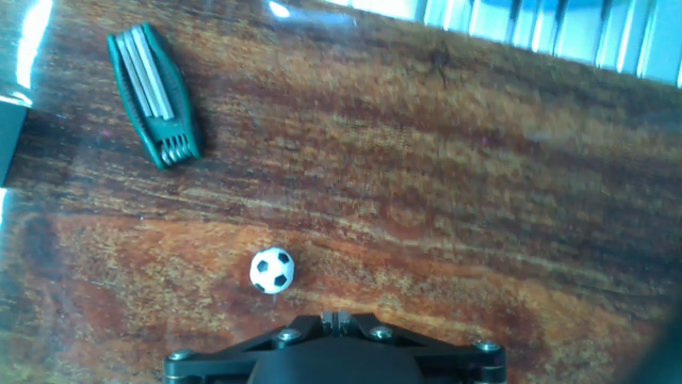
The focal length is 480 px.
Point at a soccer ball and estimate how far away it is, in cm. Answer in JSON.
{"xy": [273, 270], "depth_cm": 36.7}
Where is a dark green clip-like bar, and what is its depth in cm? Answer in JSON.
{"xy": [155, 95], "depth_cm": 37.4}
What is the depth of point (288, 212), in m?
0.402
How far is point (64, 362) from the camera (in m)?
0.391
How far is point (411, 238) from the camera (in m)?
0.410
